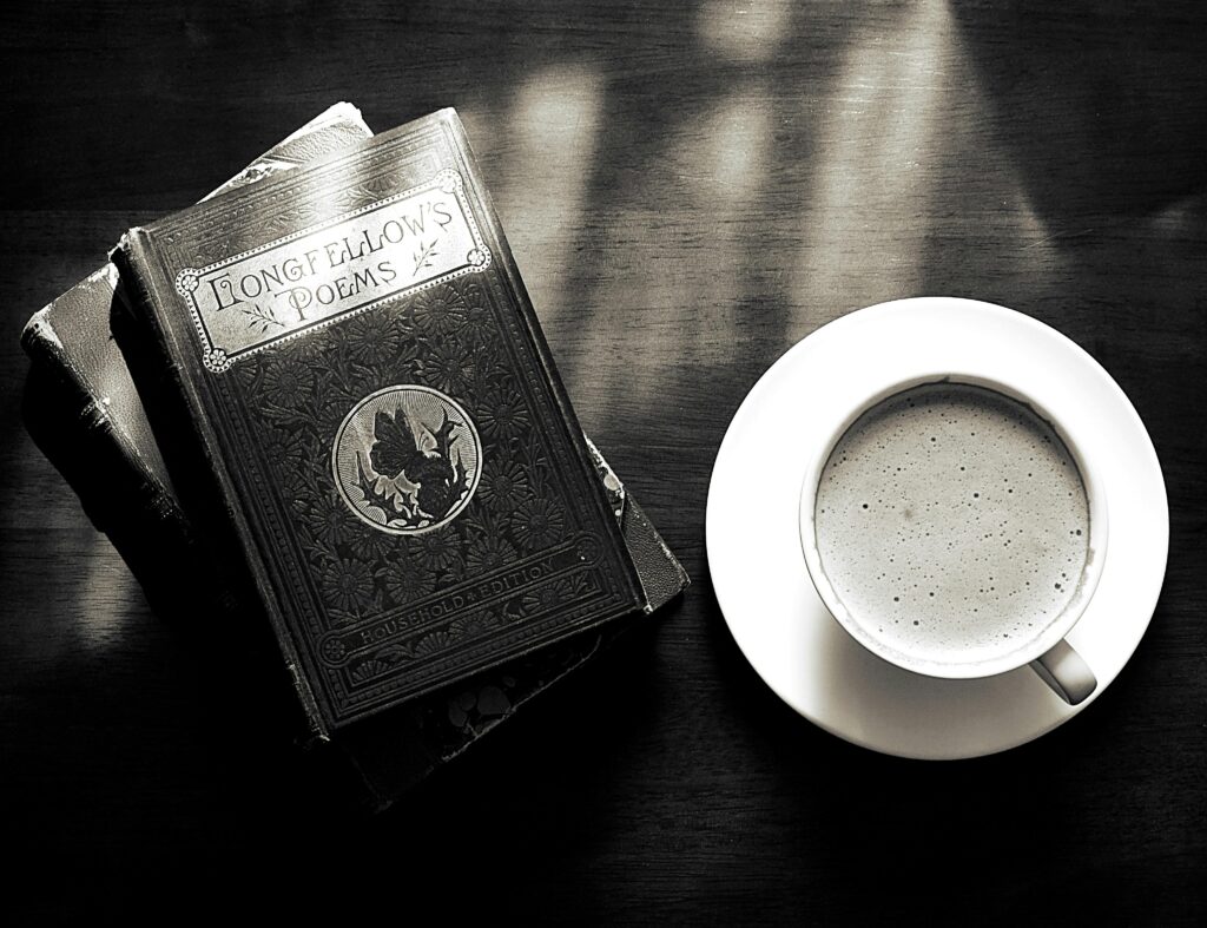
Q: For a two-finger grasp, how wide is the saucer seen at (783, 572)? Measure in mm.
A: 157 mm
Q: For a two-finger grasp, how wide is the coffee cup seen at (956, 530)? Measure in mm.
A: 100 mm
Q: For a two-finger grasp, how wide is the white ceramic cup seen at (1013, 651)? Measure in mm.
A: 94 mm
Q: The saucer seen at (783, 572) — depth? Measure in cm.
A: 58.5 cm
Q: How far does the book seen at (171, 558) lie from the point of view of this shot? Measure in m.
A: 0.584 m
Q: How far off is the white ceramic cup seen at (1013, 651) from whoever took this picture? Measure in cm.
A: 55.1 cm
